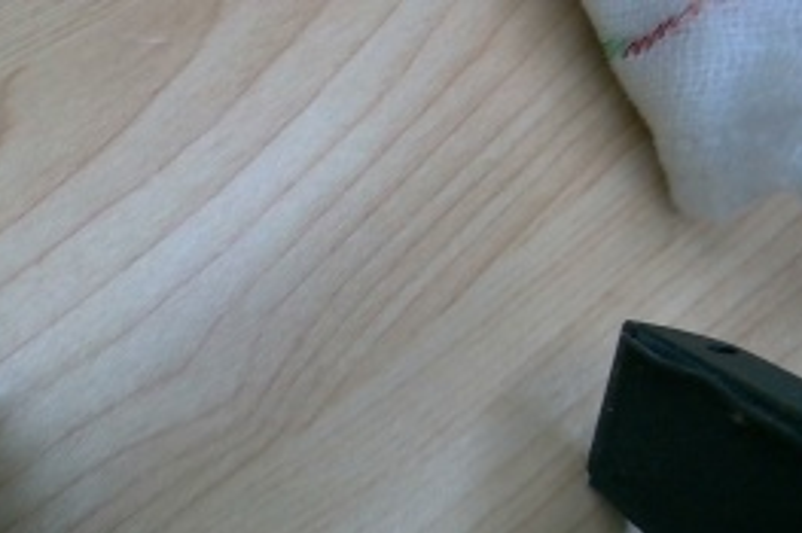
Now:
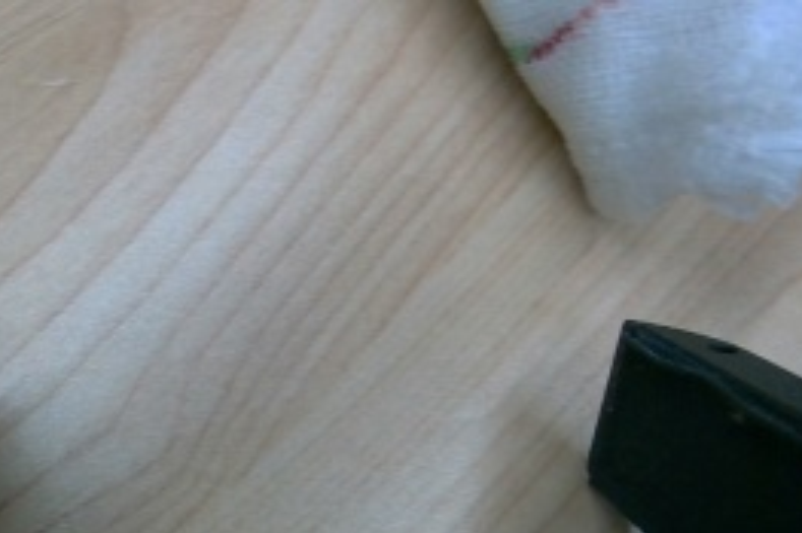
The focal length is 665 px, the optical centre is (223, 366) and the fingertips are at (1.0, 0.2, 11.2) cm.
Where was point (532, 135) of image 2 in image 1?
[619, 130]
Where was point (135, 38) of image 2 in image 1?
[233, 4]
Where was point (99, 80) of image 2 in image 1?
[195, 42]
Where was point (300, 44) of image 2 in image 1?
[394, 24]
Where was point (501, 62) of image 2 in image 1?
[595, 56]
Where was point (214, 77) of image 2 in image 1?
[308, 48]
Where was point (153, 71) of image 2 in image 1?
[249, 38]
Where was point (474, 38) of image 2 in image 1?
[568, 30]
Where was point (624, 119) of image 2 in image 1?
[721, 116]
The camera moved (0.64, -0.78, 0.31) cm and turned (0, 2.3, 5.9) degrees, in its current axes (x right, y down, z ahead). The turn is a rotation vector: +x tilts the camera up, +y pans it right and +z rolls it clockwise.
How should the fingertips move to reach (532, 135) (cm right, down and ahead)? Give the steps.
Same point in image 1: (619, 130)
Lens distortion: small
Without the rotation = (619, 130) rotated by (0, -2.3, -5.9) degrees = (558, 98)
Disparity in y = 98 − 135 = -37 px
Pixels from centre = 98 − 366 = -268 px
Depth = (focal length × move down − pixels from centre × move ahead) / disparity = (665 × (-0.78) − (-268) × 0.31) / (-37) = (-518.7 − (-83.08)) / (-37) = -435.62 / (-37) = 11.8 cm
Right of the camera = (x − centre x) × depth / focal length = (532 − 223) × 11.8 / 665 = 5.5 cm
Down from the camera = (y − centre y) × depth / focal length = (135 − 366) × 11.8 / 665 = -4.1 cm
From the fingertips = (right, down, depth) − fingertips = (5.5, -4.1, 11.8) − (1.0, 0.2, 11.2) = (4.5, -4.3, 0.6) cm
If I closed now, would that point be between the fingertips? no
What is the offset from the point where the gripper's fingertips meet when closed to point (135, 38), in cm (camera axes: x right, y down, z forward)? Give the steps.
Same point in image 1: (233, 4)
Lens distortion: small
Without the rotation = (233, 4) rotated by (0, -2.3, -5.9) degrees = (169, 6)
Disparity in x = 169 − 135 = 34 px
Pixels from centre = 169 − 223 = -54 px
Depth = (focal length × move right − pixels from centre × move ahead) / disparity = (665 × 0.64 − (-54) × 0.31) / 34 = (425.6 − (-16.74)) / 34 = 442.34 / 34 = 13.0 cm
Right of the camera = (x − centre x) × depth / focal length = (135 − 223) × 13.0 / 665 = -1.7 cm
Down from the camera = (y − centre y) × depth / focal length = (38 − 366) × 13.0 / 665 = -6.4 cm
From the fingertips = (right, down, depth) − fingertips = (-1.7, -6.4, 13.0) − (1.0, 0.2, 11.2) = (-2.7, -6.6, 1.8) cm
If I closed now, would that point be between the fingertips? no
